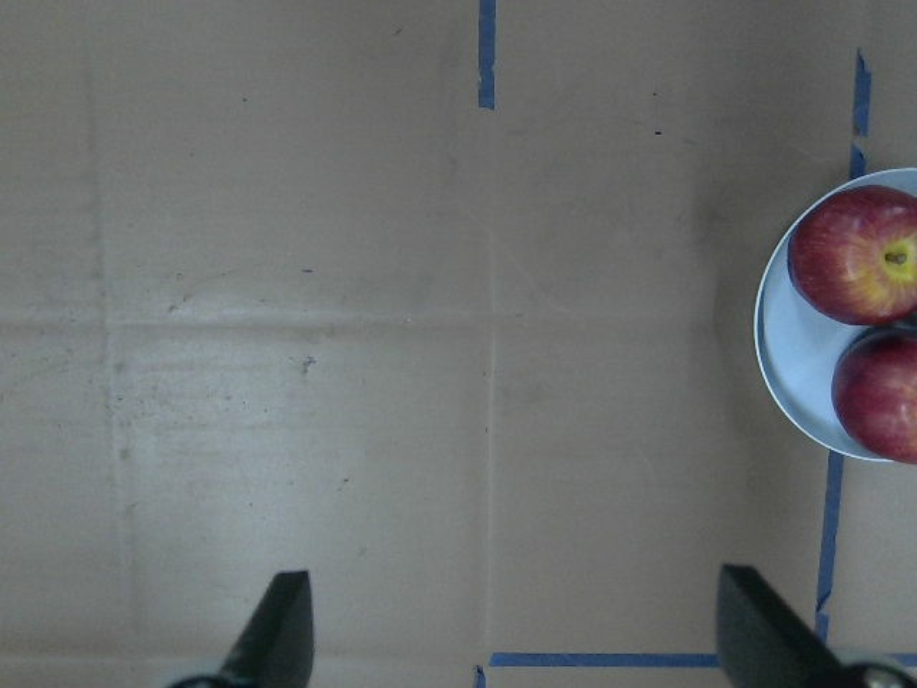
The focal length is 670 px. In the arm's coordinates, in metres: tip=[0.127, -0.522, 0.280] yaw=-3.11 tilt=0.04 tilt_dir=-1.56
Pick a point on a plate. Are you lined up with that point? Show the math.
Plate: at (800, 344)
Spot straight below the gripper: (483, 408)
Offset right in the image ≈ 0.202 m
Offset up in the image ≈ 0.038 m
Image right, in the arm's axes = (cos(yaw), sin(yaw)) = (cos(-3.11), sin(-3.11)) = (-1.000, -0.032)
Image up, in the arm's axes = (-sin(yaw), cos(yaw)) = (0.032, -1.000)
Move = offset right * image right + offset up * image up = 0.202 * (-1.000, -0.032) + 0.038 * (0.032, -1.000) = (-0.201, -0.044) m
Target = tip + move = (0.127, -0.522) + (-0.201, -0.044) = (-0.074, -0.566) m
Length of the move = sqrt((-0.201)^2 + (-0.044)^2) = 0.206 m
Lined up (within 0.02 m)? 0.206 >= 0.02, so no
